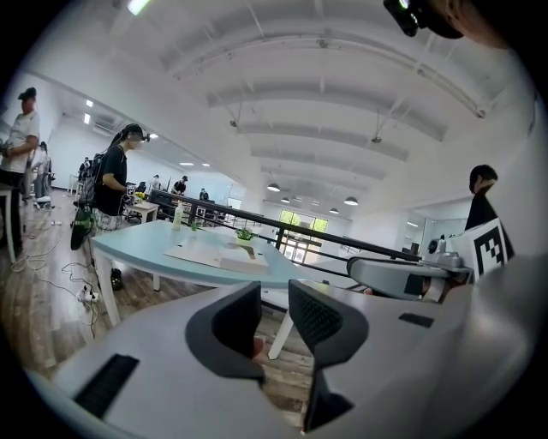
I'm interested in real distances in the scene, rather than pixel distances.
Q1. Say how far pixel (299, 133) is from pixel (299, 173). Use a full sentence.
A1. The estimated distance from pixel (299, 173) to pixel (299, 133) is 2.40 m.

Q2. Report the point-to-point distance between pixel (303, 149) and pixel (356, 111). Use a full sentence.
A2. The direct distance between pixel (303, 149) and pixel (356, 111) works out to 2.35 m.

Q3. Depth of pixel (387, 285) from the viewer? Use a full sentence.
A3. The camera depth at pixel (387, 285) is 0.09 m.

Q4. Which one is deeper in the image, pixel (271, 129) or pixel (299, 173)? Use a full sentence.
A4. Depth comparison of pixel (299, 173) and pixel (271, 129): the farther is pixel (299, 173).

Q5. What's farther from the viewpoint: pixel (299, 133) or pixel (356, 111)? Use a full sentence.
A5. Between pixel (299, 133) and pixel (356, 111), the one lying at greater depth is pixel (299, 133).

